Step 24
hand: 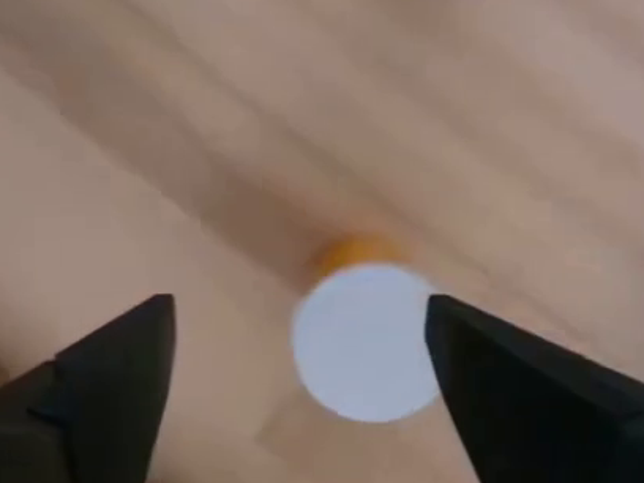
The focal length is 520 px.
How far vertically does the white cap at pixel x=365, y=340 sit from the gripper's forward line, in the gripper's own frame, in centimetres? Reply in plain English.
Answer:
In the eye-in-hand camera, the up/down gap between the gripper's aim and the white cap at pixel x=365, y=340 is 2.4cm down.
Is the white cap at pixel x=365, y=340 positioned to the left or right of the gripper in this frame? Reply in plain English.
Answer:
To center on the white cap at pixel x=365, y=340, the arm must translate right.
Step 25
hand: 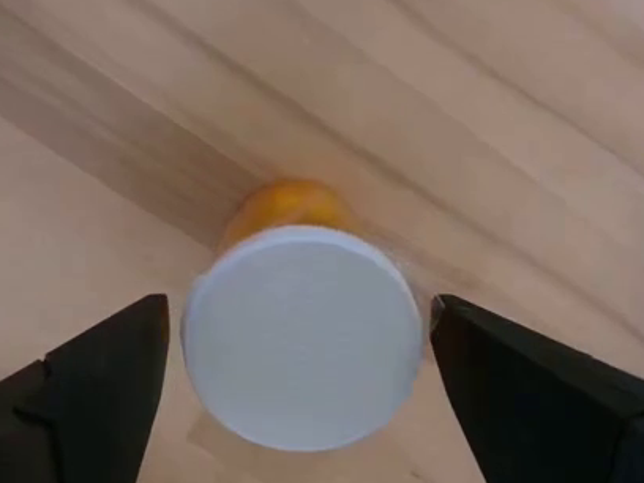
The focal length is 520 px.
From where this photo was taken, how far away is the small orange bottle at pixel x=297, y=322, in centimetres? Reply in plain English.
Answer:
Seen from the camera, the small orange bottle at pixel x=297, y=322 lies at a depth of 9.6cm.
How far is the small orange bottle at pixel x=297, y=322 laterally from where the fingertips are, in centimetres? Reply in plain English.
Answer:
I need to move sideways to line up with the small orange bottle at pixel x=297, y=322, and the move is 0.3cm to the left.
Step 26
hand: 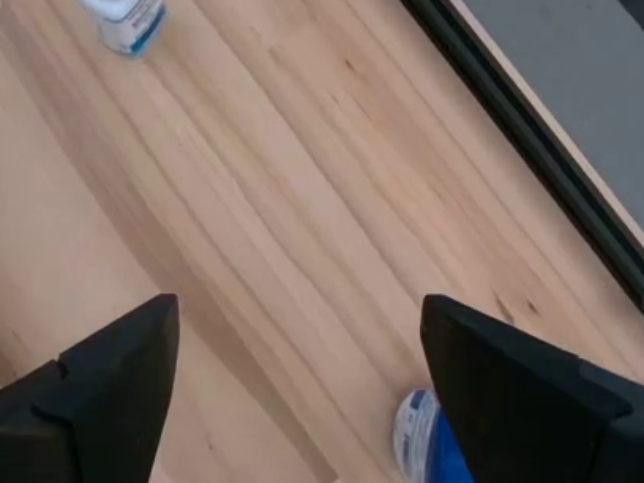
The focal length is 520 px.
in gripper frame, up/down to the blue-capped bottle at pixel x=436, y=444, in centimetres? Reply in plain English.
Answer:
Seen from the wrist camera, the blue-capped bottle at pixel x=436, y=444 sits off the gripper axis vertically, at 15.8cm down.
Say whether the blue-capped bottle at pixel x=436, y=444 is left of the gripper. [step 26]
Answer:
Nope.
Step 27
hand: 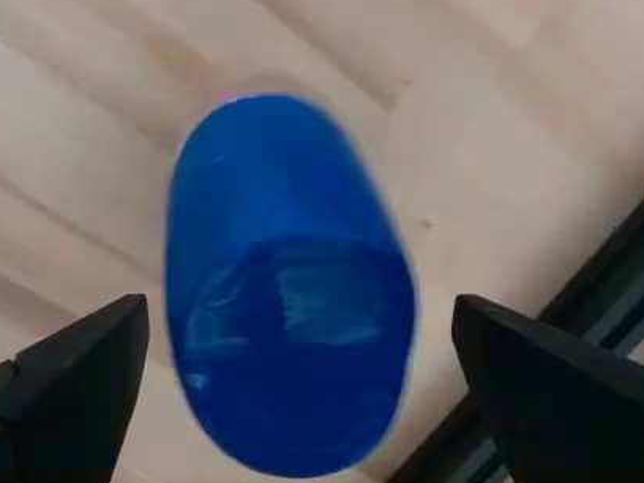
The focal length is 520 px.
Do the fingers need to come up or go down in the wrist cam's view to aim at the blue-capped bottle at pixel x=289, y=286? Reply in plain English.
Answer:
To line up on the blue-capped bottle at pixel x=289, y=286, the camera view shows the gripper should go up.
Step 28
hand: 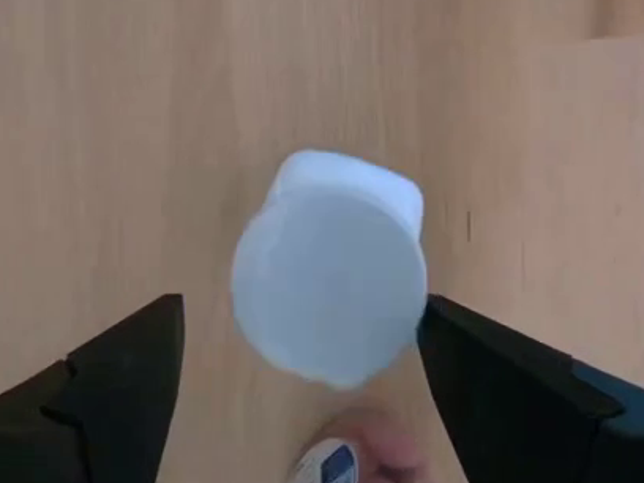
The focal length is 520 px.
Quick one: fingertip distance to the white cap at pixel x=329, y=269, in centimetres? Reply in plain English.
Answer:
The straight-line distance between the gripper tips and the white cap at pixel x=329, y=269 is 1.1cm.
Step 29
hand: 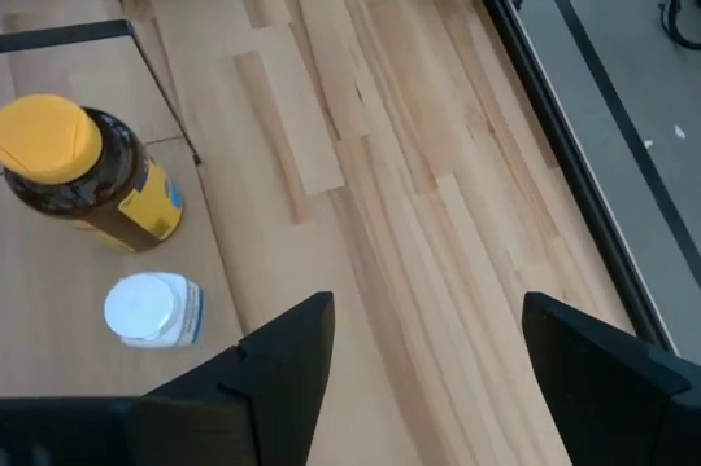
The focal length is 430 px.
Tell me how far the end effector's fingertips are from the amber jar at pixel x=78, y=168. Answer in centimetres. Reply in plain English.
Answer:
Distance from the fingertips to the amber jar at pixel x=78, y=168: 22.9cm.
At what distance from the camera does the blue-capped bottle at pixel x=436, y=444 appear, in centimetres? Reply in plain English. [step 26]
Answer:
The range from the camera to the blue-capped bottle at pixel x=436, y=444 is 28.5cm.
